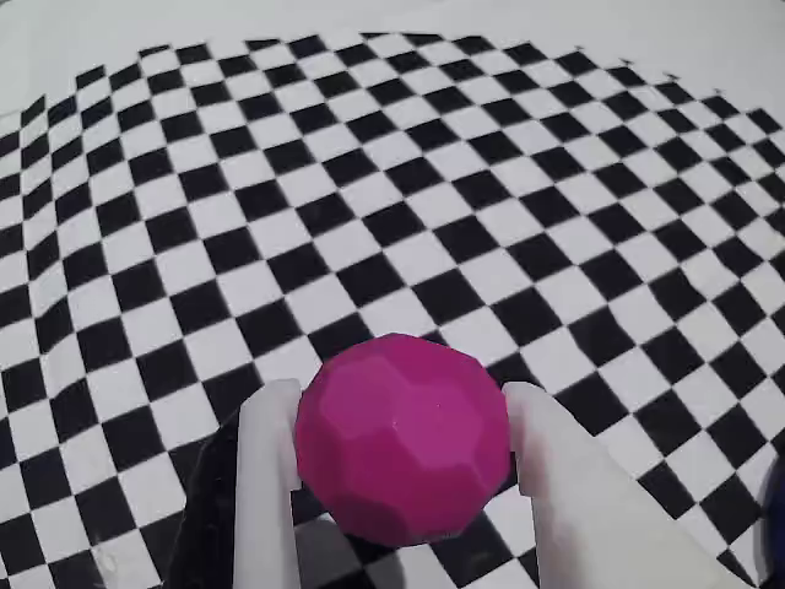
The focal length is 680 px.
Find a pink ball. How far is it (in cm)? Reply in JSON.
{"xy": [401, 430], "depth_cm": 9.9}
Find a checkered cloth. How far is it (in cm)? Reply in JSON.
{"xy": [227, 214], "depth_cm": 25.8}
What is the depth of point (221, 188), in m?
0.266
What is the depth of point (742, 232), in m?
0.269
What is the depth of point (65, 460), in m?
0.188
